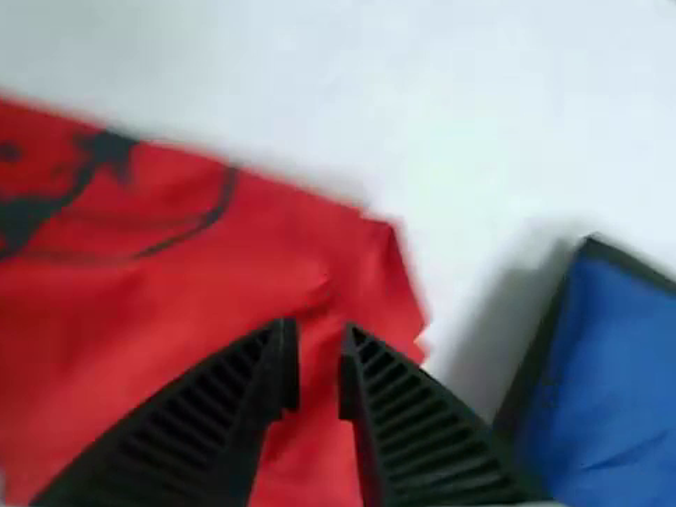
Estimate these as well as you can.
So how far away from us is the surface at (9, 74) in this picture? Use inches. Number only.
9.6
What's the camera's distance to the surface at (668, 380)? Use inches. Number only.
9.3
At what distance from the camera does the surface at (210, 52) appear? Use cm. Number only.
25.9
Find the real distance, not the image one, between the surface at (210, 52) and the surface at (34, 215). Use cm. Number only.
9.5
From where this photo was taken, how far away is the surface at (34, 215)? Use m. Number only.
0.243
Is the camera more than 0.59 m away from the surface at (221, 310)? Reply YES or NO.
NO
